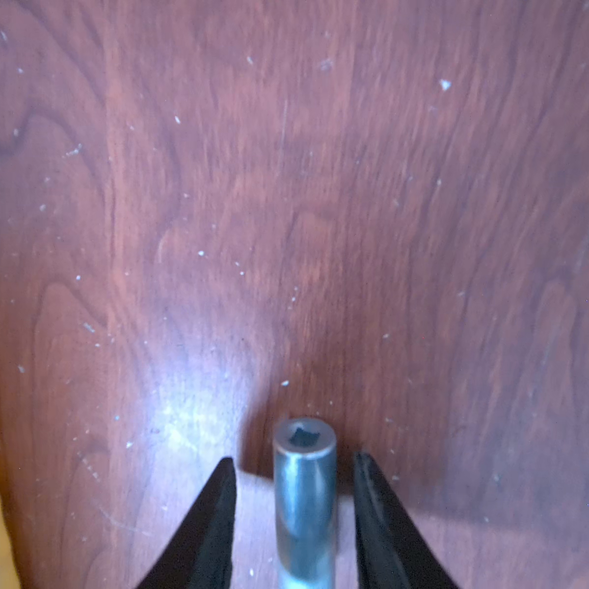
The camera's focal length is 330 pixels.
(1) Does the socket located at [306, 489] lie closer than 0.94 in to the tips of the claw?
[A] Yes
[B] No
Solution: A
